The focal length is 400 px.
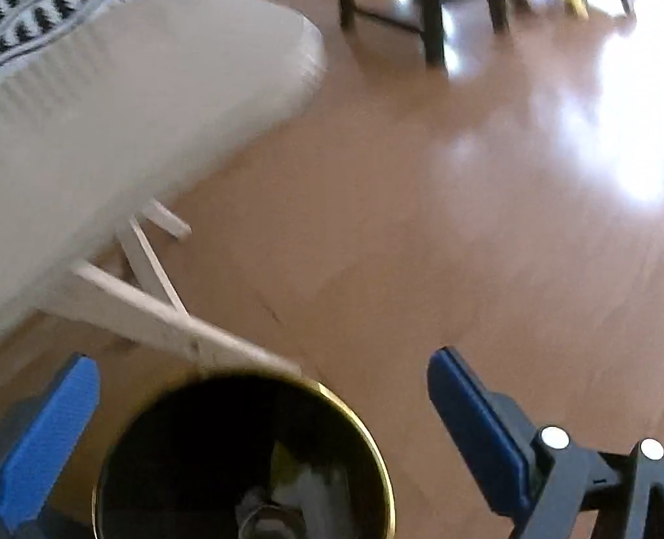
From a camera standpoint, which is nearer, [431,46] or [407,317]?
[407,317]

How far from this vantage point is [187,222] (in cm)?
82.1

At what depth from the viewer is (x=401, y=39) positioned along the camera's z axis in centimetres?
108.3

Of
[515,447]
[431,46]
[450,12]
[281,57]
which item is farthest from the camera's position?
[450,12]

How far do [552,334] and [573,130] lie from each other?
1.664ft

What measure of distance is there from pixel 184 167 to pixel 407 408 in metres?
0.489

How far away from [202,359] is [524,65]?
1.077 metres

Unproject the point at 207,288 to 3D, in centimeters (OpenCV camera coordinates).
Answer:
(-23.0, 3.7, 72.5)

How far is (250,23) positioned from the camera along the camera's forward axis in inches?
10.54

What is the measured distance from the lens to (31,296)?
0.162 metres

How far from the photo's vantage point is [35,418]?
2.70 inches

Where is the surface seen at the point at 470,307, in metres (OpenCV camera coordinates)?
(0.225, 0.062, 0.623)

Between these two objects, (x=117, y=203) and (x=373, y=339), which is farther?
(x=373, y=339)

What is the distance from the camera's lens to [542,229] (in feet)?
2.190

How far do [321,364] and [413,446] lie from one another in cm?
19.1

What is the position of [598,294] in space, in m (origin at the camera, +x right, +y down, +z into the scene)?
(0.462, 0.049, 0.581)

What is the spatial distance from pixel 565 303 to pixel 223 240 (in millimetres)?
646

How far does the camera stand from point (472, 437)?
89mm

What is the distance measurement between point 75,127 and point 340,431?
0.313 meters

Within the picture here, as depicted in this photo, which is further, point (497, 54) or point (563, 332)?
point (497, 54)

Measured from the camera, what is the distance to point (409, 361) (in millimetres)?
595

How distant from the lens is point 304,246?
2.423ft

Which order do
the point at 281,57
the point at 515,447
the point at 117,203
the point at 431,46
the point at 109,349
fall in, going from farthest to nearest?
the point at 431,46 → the point at 109,349 → the point at 281,57 → the point at 117,203 → the point at 515,447
